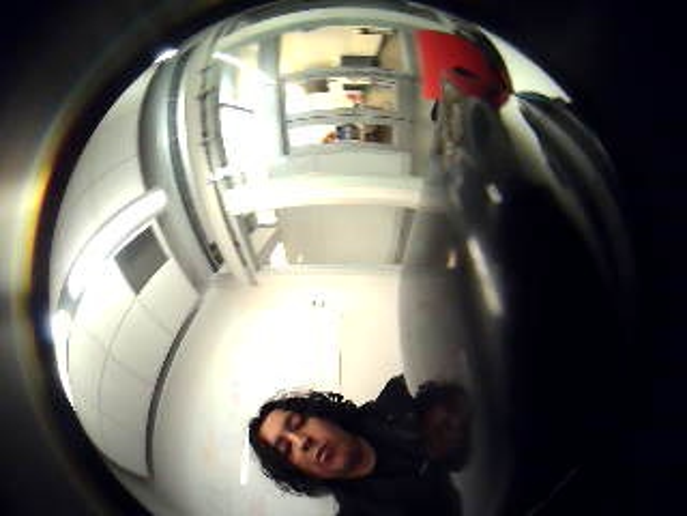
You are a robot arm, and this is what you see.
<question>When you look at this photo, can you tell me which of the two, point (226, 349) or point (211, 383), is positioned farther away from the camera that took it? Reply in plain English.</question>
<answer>Point (226, 349) is the more distant one.</answer>
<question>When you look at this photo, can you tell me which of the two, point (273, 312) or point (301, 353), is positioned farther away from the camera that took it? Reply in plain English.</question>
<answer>Point (273, 312) is the more distant one.</answer>
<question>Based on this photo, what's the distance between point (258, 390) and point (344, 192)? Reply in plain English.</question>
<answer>Around 67.0 inches, point to point.</answer>
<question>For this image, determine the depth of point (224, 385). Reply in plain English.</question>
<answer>It's roughly 41.7 inches from the lens.</answer>
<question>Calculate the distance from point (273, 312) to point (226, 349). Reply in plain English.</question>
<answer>Estimated: 23.5 inches.</answer>
